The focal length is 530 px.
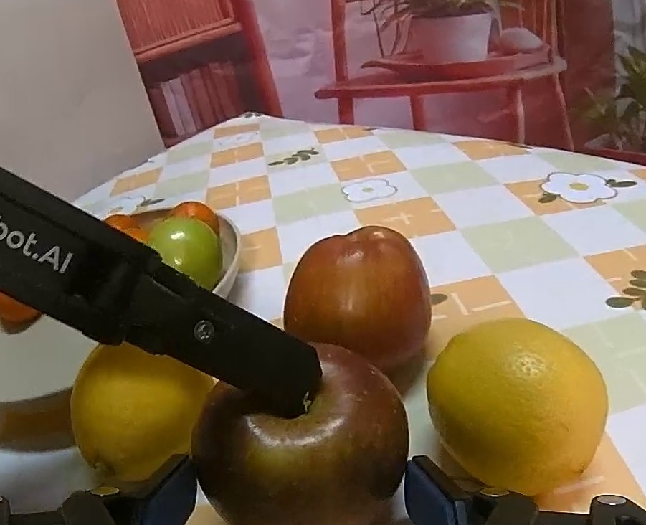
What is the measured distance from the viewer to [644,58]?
2.827ft

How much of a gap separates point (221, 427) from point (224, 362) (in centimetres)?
1.7

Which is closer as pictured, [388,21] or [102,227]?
[102,227]

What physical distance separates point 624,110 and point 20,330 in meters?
1.06

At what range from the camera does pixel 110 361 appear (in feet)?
0.59

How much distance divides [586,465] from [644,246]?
7.42 inches

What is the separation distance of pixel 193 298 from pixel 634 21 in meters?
1.06

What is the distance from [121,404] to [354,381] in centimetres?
9.2

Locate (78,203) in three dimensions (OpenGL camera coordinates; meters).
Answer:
(-0.260, 0.070, -0.531)

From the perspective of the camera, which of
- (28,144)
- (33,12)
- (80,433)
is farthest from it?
(28,144)

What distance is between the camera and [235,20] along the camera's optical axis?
31.58 inches

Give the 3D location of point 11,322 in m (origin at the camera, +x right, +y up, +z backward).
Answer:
(-0.210, -0.034, -0.316)

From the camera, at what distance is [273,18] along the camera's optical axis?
80.9cm

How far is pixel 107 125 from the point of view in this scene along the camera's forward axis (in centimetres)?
116.1

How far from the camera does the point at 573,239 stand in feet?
0.97

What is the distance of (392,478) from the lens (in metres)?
0.12

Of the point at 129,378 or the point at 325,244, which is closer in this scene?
the point at 129,378

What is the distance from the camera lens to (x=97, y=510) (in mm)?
79

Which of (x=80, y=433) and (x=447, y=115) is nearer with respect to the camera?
(x=80, y=433)

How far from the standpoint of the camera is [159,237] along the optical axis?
0.946ft

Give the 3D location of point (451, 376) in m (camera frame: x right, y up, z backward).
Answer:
(0.040, -0.035, -0.161)

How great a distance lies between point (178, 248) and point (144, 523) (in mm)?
206

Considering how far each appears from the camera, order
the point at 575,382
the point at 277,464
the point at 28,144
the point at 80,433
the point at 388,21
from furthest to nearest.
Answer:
the point at 28,144, the point at 388,21, the point at 80,433, the point at 575,382, the point at 277,464
